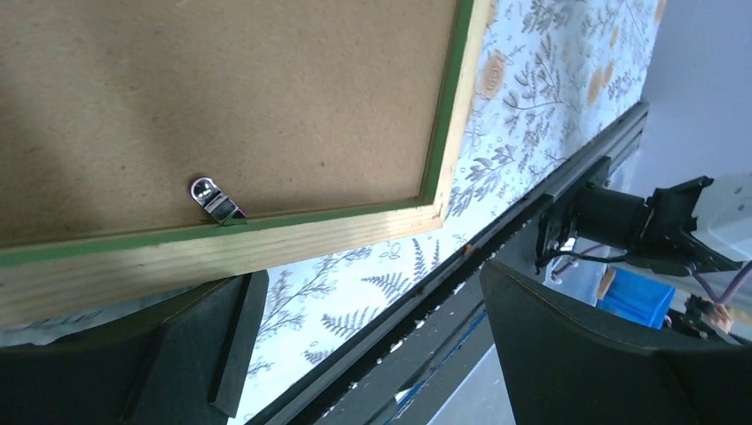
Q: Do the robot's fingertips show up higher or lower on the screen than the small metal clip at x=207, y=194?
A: lower
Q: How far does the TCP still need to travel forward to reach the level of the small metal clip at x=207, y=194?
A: roughly 0.2 inches
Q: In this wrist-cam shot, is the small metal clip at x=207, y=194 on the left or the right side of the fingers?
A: left
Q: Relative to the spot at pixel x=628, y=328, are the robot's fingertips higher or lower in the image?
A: higher
